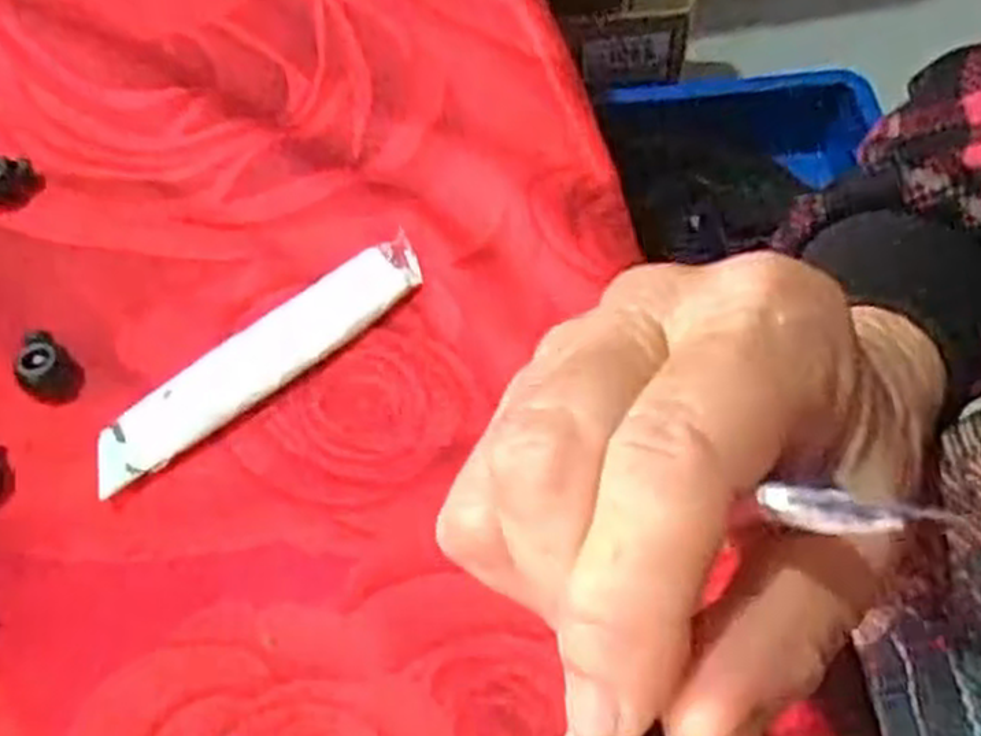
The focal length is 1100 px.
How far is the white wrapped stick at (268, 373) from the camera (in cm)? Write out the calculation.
Opposite edges: (97, 470), (417, 256)
True span ~ 11.3 cm
Span in pixels = sqrt((417 - 97)**2 + (470 - 256)**2) = 385 px
Distance = focal length * true span / span in pixels = 1100 * 11.3 / 385 = 32.3 cm
